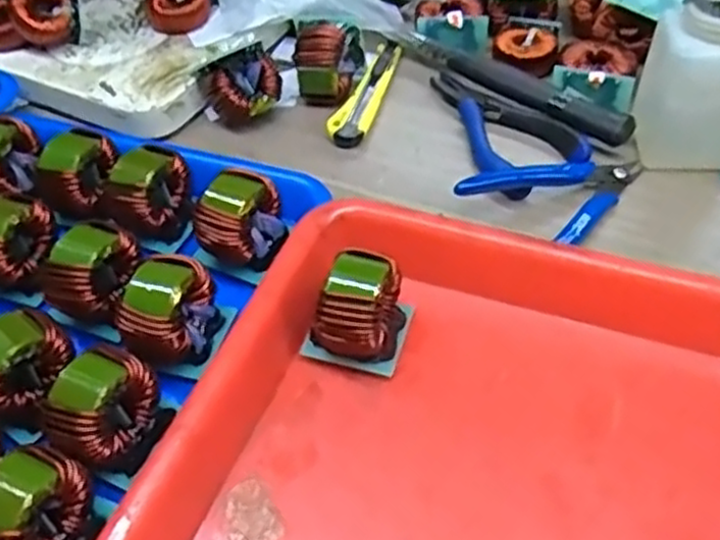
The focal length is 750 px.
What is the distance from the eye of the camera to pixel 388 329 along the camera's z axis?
36.9 centimetres

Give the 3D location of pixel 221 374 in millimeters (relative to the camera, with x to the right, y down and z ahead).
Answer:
(-61, 46, 329)

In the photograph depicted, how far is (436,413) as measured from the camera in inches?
13.89

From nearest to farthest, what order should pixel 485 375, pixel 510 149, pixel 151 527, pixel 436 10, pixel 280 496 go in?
pixel 151 527 → pixel 280 496 → pixel 485 375 → pixel 510 149 → pixel 436 10

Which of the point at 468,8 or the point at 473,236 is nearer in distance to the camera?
the point at 473,236

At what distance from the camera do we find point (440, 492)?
32.6 centimetres

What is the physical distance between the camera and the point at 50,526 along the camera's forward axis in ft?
0.977

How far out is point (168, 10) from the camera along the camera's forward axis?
539 millimetres

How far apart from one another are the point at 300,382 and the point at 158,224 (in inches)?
5.13

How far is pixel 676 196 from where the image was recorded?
44.7cm

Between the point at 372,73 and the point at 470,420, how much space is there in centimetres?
28.0

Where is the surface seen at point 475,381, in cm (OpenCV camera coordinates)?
(5.6, 5.4, 36.3)

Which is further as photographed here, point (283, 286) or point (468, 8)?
point (468, 8)

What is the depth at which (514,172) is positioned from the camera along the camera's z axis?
432 millimetres

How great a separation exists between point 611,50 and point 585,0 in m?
0.056

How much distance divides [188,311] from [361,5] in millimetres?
278

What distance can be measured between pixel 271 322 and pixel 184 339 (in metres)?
0.042

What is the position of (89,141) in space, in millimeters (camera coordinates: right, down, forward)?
(-156, -74, 429)

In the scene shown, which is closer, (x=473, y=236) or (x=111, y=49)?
(x=473, y=236)

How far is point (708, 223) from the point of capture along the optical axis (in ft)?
1.421

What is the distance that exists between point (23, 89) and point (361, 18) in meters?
0.240

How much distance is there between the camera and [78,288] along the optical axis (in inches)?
14.31

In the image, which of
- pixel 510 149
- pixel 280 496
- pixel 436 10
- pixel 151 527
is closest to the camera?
pixel 151 527
